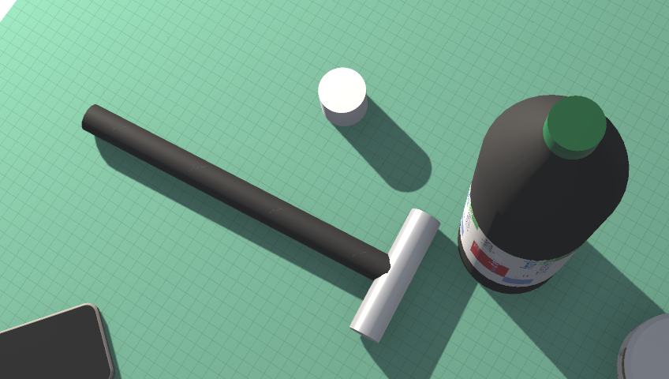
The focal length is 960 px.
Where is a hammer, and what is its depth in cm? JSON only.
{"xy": [285, 218], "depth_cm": 78.7}
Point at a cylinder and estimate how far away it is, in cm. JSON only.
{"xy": [343, 96], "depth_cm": 79.9}
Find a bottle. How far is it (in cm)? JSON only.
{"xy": [540, 190], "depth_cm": 53.5}
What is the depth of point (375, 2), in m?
0.857
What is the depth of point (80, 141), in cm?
84.3
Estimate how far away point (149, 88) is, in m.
0.851
